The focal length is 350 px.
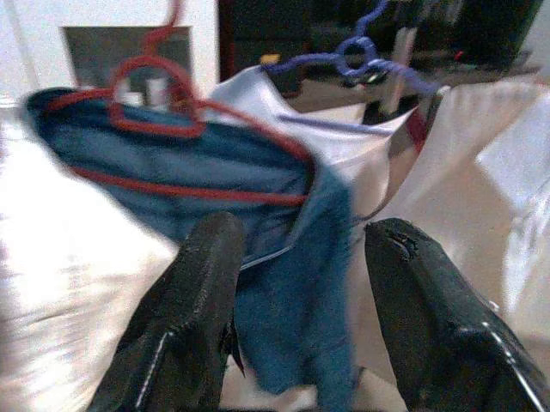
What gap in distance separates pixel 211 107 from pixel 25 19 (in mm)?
509

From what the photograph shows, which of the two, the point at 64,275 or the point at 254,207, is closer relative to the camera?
the point at 64,275

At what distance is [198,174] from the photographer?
30.4 centimetres

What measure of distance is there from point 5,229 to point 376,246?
174mm

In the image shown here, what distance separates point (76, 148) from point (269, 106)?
226 millimetres

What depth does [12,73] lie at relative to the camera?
1.907 feet

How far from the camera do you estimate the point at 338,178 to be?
277mm

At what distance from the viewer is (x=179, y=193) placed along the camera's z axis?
0.31 m

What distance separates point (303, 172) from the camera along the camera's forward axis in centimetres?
29.0

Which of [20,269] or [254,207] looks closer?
[20,269]

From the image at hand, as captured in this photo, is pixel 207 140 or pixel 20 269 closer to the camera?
pixel 20 269

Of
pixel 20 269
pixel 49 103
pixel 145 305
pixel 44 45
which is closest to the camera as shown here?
pixel 145 305

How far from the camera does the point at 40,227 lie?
0.579ft

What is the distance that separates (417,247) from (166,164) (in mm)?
264

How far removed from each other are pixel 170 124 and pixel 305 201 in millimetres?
127

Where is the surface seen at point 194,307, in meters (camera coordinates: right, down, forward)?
(-0.015, 0.019, 0.063)

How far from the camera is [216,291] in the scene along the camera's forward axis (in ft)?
0.23

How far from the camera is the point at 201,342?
64mm

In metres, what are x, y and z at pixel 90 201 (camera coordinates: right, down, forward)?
(-0.107, -0.002, 0.197)

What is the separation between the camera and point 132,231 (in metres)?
0.20

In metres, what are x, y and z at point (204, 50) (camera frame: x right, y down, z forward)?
(-0.162, -0.339, 0.761)

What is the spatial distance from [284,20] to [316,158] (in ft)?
2.44

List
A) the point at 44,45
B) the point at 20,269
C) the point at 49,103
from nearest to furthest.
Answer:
the point at 20,269, the point at 49,103, the point at 44,45
